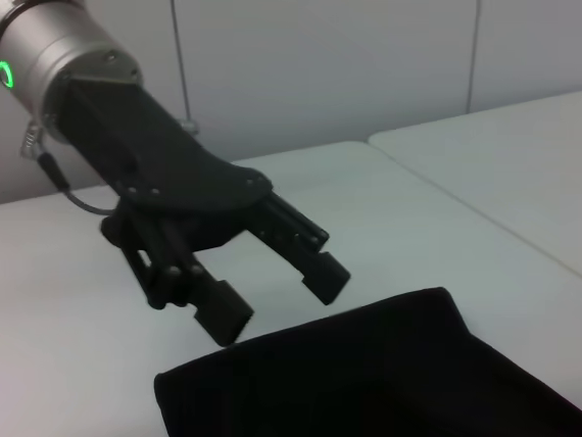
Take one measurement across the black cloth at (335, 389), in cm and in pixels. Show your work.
Physical size ≈ 24.7 cm
Opposite edges: (155, 389), (550, 389)
Size in pixels = 550 - 155 = 395 px
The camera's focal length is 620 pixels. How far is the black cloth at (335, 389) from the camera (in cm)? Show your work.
Depth = focal length · physical size / size in pixels = 620 · 24.7 / 395 = 38.8 cm
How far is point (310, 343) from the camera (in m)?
0.43
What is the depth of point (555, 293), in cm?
48.0
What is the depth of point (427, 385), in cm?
39.3
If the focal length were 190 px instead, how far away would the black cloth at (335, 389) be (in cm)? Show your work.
Depth = focal length · physical size / size in pixels = 190 · 24.7 / 395 = 11.9 cm
